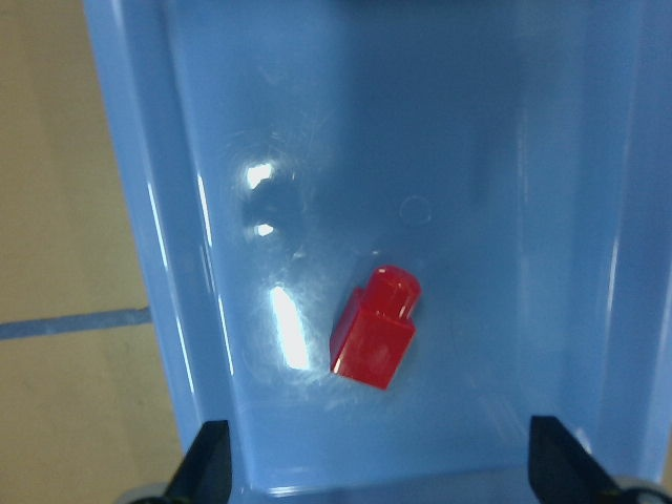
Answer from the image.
The distance between the lens and the spot at pixel <364, 240> is 252mm.
Between the spot at pixel <587, 396> and the spot at pixel <494, 172>, the lens is nearest to the spot at pixel <494, 172>.
The camera is separated from the spot at pixel <267, 133> by 233mm.
From the viewpoint of this photo, the spot at pixel <434, 17> is 220mm away.
The camera sees the spot at pixel <274, 488> at a depth of 296mm.
